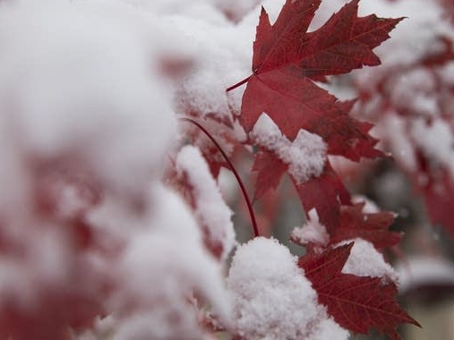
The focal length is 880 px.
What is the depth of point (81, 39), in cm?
25.6
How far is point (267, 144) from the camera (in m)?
0.363
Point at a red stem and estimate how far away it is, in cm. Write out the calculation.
Pixel: (234, 172)
Endpoints: (187, 118), (259, 234)
Apparent span = sqrt((259 - 187)^2 + (234 - 118)^2) = 137 px
Real span ≈ 5.2 cm
Distance = focal length * real span / apparent span = 880 * 5.2 / 137 = 33.4 cm
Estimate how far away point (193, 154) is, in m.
0.382
